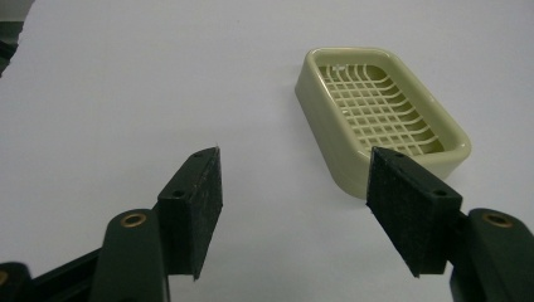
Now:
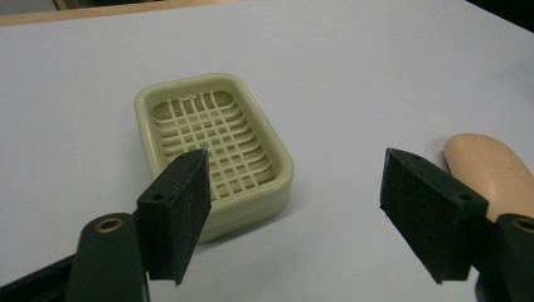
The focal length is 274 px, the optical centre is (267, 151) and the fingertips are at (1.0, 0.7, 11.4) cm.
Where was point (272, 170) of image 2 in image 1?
[438, 143]
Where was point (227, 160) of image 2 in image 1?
[390, 128]
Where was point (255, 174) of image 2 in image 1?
[419, 144]
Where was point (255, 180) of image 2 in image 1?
[420, 150]
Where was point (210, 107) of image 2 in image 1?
[364, 79]
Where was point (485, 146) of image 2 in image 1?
out of view
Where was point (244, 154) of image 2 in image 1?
[405, 125]
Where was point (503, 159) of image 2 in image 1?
out of view
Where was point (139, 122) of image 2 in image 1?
[314, 78]
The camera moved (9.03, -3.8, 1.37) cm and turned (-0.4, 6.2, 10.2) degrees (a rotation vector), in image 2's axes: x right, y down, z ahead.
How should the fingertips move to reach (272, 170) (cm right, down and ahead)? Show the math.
Same point in image 1: (438, 143)
Lens distortion: small
With the camera's turn undone = (438, 143) rotated by (0.4, -6.2, -10.2) degrees = (396, 116)
Shift in x = 396 − 272 = 124 px
Pixels from centre = 396 − 267 = 129 px
Depth = (focal length × move right − pixels from centre × move ahead) / shift = (274 × 9.03 − 129 × 1.37) / 124 = (2474.22 − 176.73) / 124 = 2297.49 / 124 = 18.5 cm
Right of the camera = (x − centre x) × depth / focal length = (272 − 267) × 18.5 / 274 = 0.3 cm
Down from the camera = (y − centre y) × depth / focal length = (170 − 151) × 18.5 / 274 = 1.3 cm
From the fingertips = (right, down, depth) − fingertips = (0.3, 1.3, 18.5) − (1.0, 0.7, 11.4) = (-0.7, 0.6, 7.1) cm
Is that point where the fingertips would close? no
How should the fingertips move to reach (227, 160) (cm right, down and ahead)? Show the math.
Same point in image 1: (390, 128)
Lens distortion: small
With the camera's turn undone = (390, 128) rotated by (0.4, -6.2, -10.2) degrees = (350, 109)
Shift in x = 350 − 227 = 123 px
Pixels from centre = 350 − 267 = 83 px
Depth = (focal length × move right − pixels from centre × move ahead) / shift = (274 × 9.03 − 83 × 1.37) / 123 = (2474.22 − 113.71) / 123 = 2360.51 / 123 = 19.2 cm
Right of the camera = (x − centre x) × depth / focal length = (227 − 267) × 19.2 / 274 = -2.8 cm
Down from the camera = (y − centre y) × depth / focal length = (160 − 151) × 19.2 / 274 = 0.6 cm
From the fingertips = (right, down, depth) − fingertips = (-2.8, 0.6, 19.2) − (1.0, 0.7, 11.4) = (-3.8, -0.1, 7.8) cm
Is that point where the fingertips would close? no
